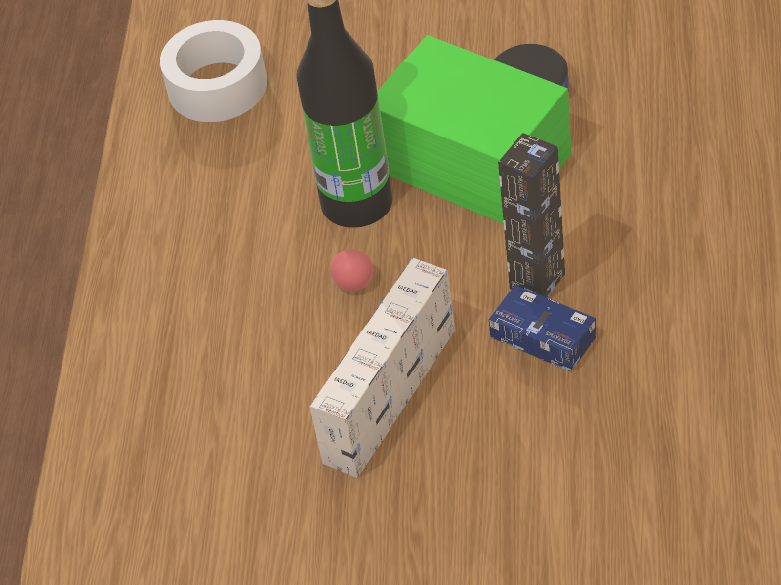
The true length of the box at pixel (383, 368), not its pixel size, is 21 cm.
